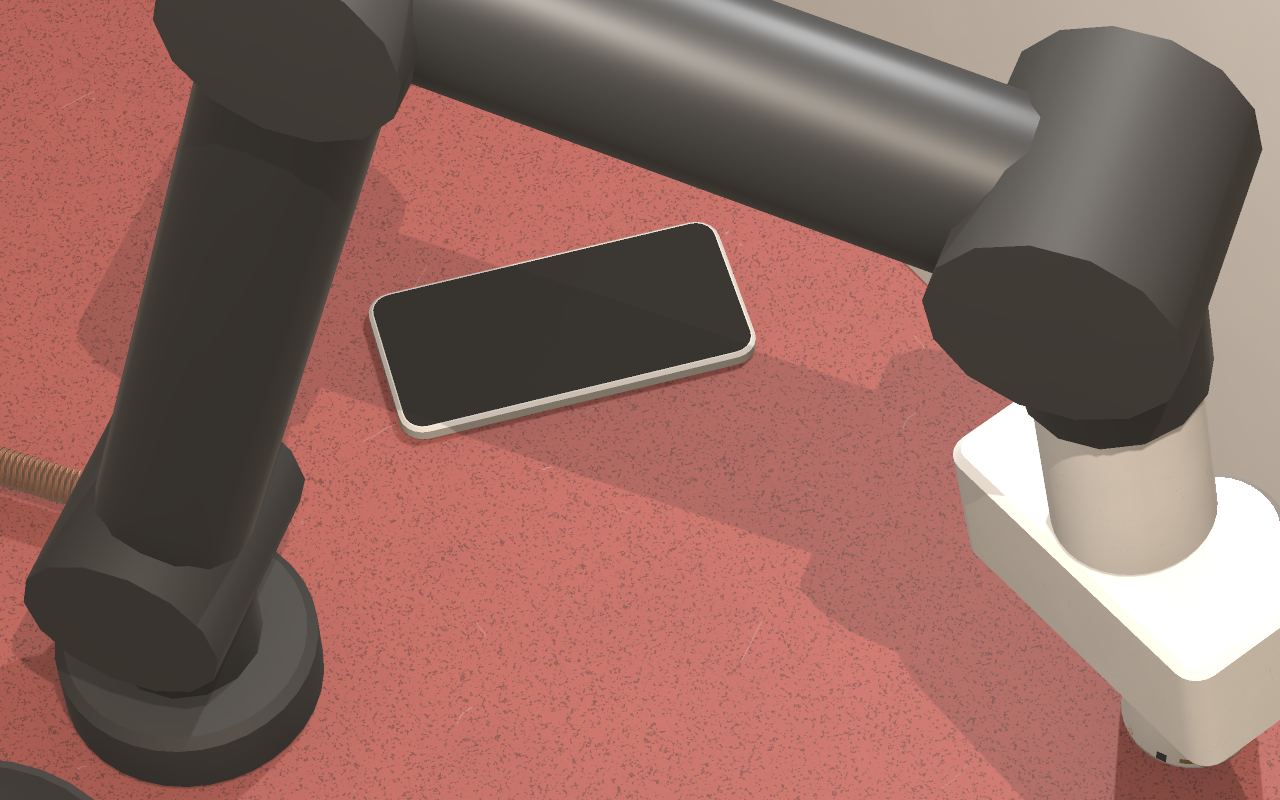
The estimated distance from the spot at pixel column 516, row 269 to the phone seen at column 560, row 330 is 4 centimeters.
The distance between the lens and the phone seen at column 560, row 330 is 173 centimeters.
The distance between the lens and the spot at pixel column 348, row 570 is 167 centimeters.
The distance between the camera and the spot at pixel column 930, row 44 comes out to 198 centimeters.
The distance between the camera and the spot at pixel column 516, row 269 comes out to 175 centimeters.
